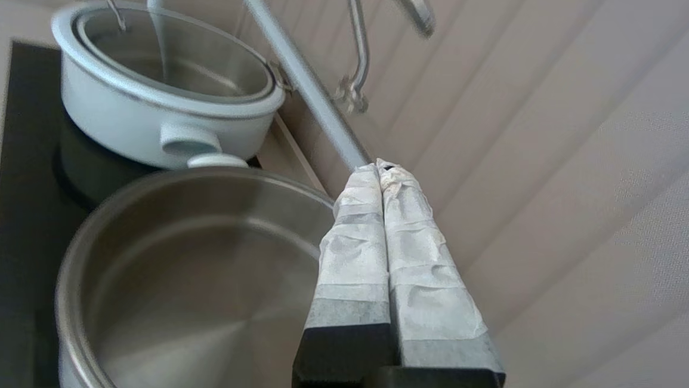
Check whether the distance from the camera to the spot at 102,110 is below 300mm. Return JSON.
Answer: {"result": false}
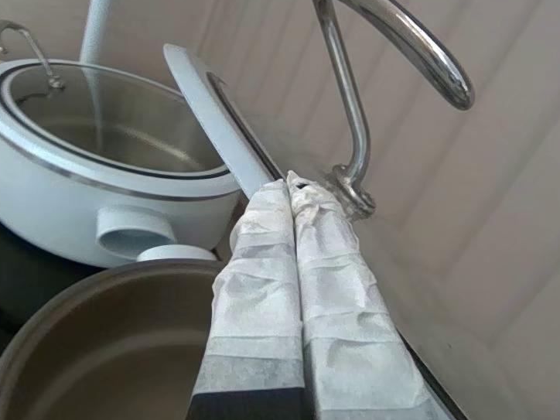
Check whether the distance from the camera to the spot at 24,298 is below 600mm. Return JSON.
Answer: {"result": true}
